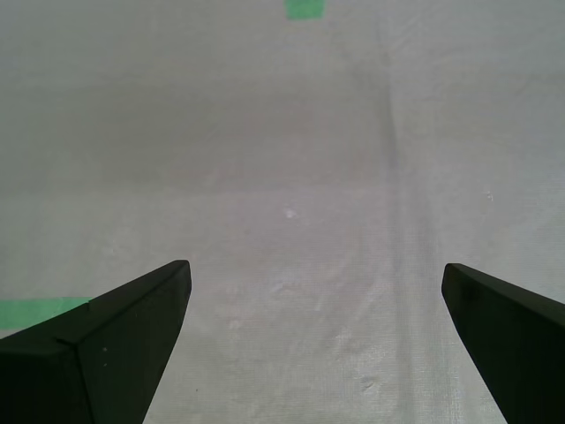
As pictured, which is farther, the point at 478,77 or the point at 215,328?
the point at 478,77

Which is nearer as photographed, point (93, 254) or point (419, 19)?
point (93, 254)

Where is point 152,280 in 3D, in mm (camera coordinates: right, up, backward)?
(-35, -17, -87)

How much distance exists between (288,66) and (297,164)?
72mm

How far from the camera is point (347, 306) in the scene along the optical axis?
0.225 meters

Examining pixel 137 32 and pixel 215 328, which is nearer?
pixel 215 328

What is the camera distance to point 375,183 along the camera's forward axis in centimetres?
23.4

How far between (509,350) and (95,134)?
10.16 inches

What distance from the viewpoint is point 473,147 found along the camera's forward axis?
0.783 feet

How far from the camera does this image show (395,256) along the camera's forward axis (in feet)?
0.752

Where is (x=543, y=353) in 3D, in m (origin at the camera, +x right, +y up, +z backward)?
(0.053, -0.029, -0.070)

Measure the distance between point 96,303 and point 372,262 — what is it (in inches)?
7.24

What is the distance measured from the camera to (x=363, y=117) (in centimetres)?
23.9

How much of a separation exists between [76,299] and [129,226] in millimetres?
59

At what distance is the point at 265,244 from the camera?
22.9 centimetres

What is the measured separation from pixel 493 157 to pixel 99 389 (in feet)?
0.858

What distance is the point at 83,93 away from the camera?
0.238m

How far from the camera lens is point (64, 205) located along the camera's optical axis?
230mm

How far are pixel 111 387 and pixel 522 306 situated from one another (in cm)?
8.8

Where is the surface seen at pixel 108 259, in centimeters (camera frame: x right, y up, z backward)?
(-12.1, -3.0, -22.7)

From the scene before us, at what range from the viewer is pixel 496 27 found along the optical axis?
248 millimetres
